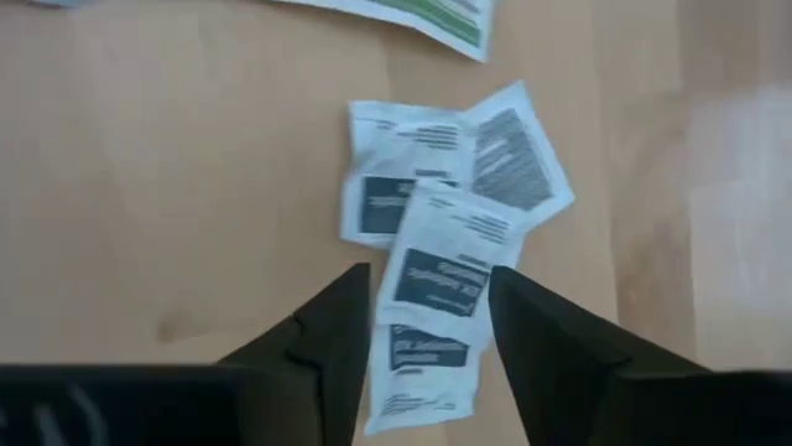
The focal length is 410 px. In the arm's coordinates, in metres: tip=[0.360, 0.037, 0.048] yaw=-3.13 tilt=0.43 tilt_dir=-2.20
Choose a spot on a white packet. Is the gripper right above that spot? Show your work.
White packet: at (460, 237)
Where the gripper would land: (395, 270)
Offset right in the image ≈ 0.026 m
Offset up in the image ≈ 0.013 m
Image right, in the arm's axes = (cos(yaw), sin(yaw)) = (cos(-3.13), sin(-3.13)) = (-1.000, -0.012)
Image up, in the arm's axes = (-sin(yaw), cos(yaw)) = (0.012, -1.000)
Move = offset right × image right + offset up × image up = 0.026 × (-1.000, -0.012) + 0.013 × (0.012, -1.000) = (-0.026, -0.013) m
New position = tip + move = (0.360, 0.037) + (-0.026, -0.013) = (0.334, 0.024) m
Distance to move = √((-0.026)² + (-0.013)²) = 0.029 m
Lined up (within 0.02 m)? 0.029 ≥ 0.02, so no
